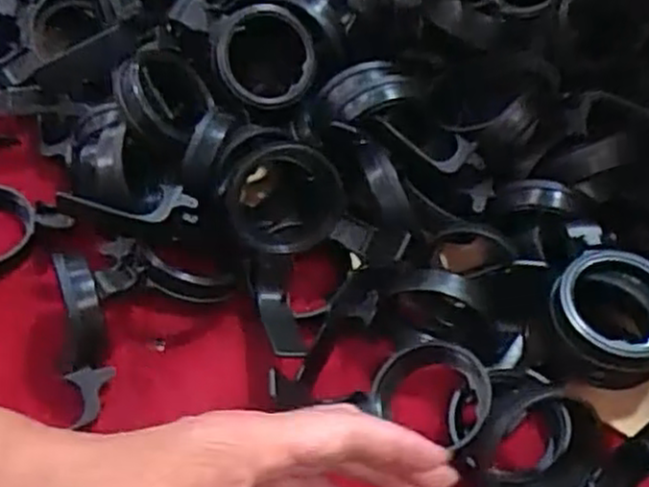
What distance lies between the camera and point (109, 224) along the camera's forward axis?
52.4 centimetres

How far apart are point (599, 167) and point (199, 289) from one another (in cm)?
26.1

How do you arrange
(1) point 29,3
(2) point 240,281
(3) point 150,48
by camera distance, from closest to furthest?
(2) point 240,281 < (3) point 150,48 < (1) point 29,3

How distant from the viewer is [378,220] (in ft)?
1.658

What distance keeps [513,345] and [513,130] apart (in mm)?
144

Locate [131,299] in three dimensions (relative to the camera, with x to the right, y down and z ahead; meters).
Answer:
(-0.129, 0.037, 0.509)

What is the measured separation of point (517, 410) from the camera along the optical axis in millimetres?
468

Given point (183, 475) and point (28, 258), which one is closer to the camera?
point (183, 475)

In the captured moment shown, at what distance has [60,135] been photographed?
572 mm

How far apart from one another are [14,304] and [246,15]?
257 mm

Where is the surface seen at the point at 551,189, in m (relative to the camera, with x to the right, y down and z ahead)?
(0.143, -0.034, 0.481)

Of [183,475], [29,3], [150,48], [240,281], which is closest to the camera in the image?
[183,475]

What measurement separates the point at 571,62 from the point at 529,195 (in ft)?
0.320

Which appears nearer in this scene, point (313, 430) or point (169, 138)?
point (313, 430)

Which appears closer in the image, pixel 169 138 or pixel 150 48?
pixel 169 138

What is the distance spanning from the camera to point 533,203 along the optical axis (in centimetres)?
48.8

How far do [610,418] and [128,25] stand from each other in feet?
1.428

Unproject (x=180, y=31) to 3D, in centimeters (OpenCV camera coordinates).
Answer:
(-10.1, -14.8, 54.0)

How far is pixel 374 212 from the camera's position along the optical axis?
507 mm

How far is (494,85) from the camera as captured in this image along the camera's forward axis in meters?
0.513

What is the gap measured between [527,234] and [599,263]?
0.066 metres

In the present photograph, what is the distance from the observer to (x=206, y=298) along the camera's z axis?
1.624 ft

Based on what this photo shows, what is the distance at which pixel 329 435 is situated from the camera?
251mm
